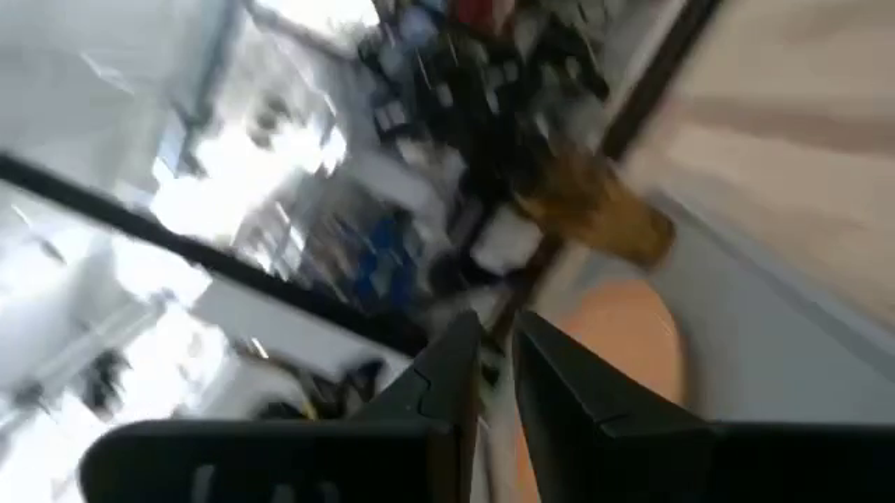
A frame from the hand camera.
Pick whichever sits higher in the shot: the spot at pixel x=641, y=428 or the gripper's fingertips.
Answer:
the gripper's fingertips
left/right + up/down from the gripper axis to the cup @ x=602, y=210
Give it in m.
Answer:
0.14 metres right; 0.06 metres down
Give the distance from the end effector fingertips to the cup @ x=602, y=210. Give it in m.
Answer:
0.38 metres
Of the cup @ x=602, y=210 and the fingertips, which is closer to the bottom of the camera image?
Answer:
the fingertips
